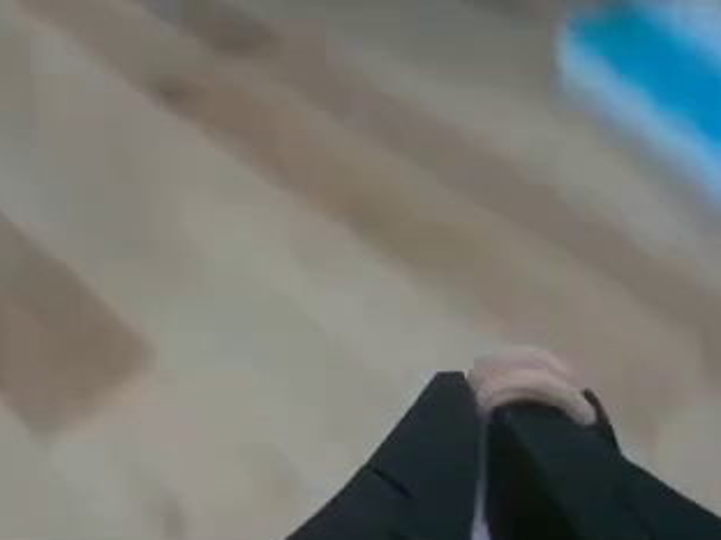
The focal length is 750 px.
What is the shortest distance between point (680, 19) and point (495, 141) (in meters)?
0.106

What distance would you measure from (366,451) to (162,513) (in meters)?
0.065

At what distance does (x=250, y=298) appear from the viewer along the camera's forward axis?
28.3cm

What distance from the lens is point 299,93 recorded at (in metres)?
0.358

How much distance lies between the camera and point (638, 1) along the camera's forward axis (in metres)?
0.351

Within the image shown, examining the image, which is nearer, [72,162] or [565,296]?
[565,296]

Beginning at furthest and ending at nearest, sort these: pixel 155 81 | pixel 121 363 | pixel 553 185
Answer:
pixel 155 81
pixel 553 185
pixel 121 363

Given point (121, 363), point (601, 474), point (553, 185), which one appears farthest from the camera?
point (553, 185)

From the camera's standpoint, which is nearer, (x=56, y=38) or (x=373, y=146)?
(x=373, y=146)

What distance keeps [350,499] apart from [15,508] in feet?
0.657

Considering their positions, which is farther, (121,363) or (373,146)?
(373,146)

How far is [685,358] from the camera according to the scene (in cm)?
26.3

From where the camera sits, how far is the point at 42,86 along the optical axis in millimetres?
363

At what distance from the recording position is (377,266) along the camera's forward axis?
292 mm

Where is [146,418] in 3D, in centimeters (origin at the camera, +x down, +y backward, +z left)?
(4.9, -25.1, 7.0)

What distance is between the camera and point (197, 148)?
335 millimetres

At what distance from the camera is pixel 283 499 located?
0.233m

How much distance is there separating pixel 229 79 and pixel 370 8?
0.301 feet

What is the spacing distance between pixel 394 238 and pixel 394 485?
0.233m

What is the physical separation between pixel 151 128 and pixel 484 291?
170 mm

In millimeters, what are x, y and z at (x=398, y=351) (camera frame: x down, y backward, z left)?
(29, -267, -14)

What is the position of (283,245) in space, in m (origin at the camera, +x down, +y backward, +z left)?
(-0.009, -0.298, 0.030)

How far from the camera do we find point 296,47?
38.3cm
